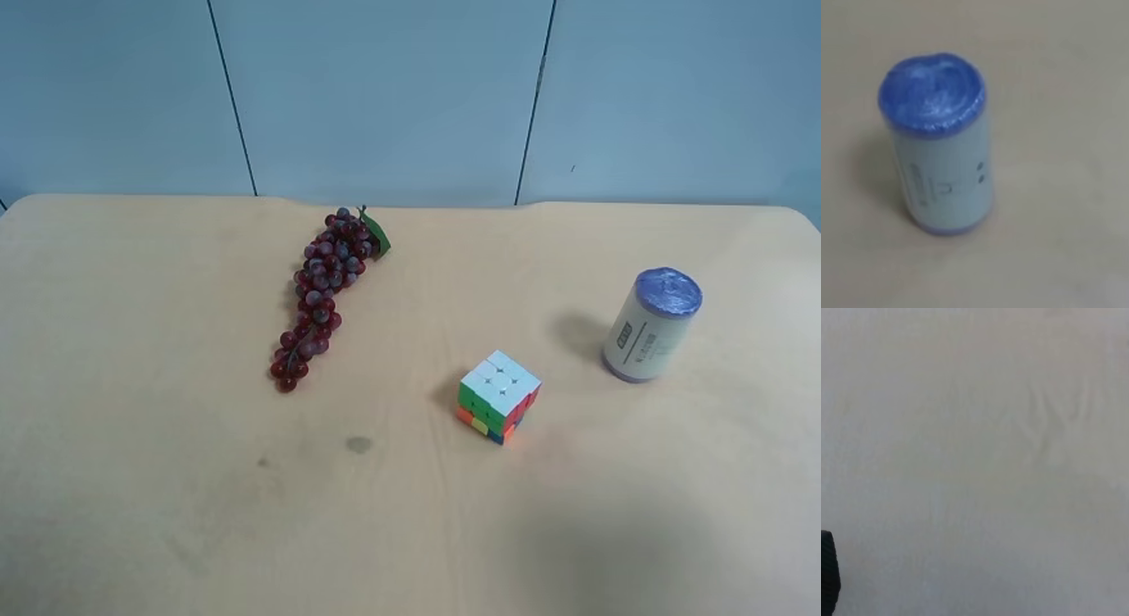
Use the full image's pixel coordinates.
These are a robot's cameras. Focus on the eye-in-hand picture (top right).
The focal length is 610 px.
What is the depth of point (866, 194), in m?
0.459
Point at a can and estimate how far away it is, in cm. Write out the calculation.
Pixel: (941, 148)
Edges: (895, 149), (990, 139)
Span in the image = sqrt((990 - 895)**2 + (149 - 139)**2) = 96 px
Physical span ~ 5.9 cm
Depth = focal length * physical span / span in the image = 610 * 5.9 / 96 = 37.5 cm
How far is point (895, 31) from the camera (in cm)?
56.0
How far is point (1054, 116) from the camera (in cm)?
51.4
